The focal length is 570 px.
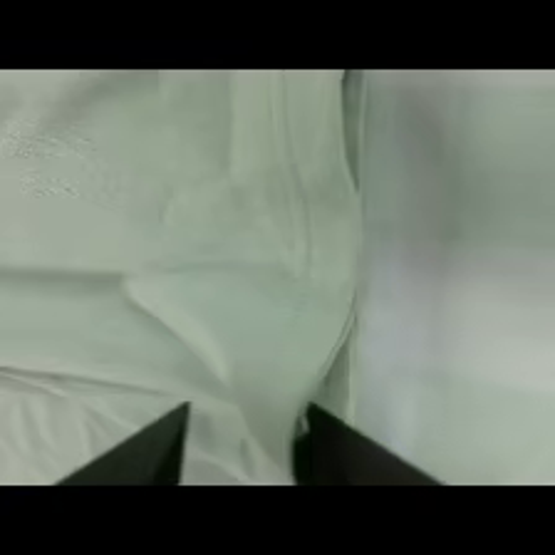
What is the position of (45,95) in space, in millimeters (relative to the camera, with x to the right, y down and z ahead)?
(-72, -79, 210)

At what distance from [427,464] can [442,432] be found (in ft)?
0.05

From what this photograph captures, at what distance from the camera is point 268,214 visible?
0.18 m

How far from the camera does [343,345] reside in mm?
185

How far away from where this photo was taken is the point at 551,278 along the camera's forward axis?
0.15 m

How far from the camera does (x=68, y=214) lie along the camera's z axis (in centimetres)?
22.2

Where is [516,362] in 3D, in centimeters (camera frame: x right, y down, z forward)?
(8.0, 1.6, 16.5)

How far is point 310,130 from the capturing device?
167 millimetres

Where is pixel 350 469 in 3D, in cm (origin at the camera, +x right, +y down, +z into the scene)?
(2.8, 4.2, 14.6)

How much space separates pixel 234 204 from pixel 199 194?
0.01 meters

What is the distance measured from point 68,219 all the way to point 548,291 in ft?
0.55

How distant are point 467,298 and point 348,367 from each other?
44mm

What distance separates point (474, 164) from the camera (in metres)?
0.15

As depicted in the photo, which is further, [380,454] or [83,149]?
[83,149]

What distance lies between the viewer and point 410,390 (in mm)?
182

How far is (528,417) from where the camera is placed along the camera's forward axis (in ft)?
0.55

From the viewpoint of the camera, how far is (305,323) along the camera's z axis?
0.612ft

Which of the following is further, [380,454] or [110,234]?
[110,234]
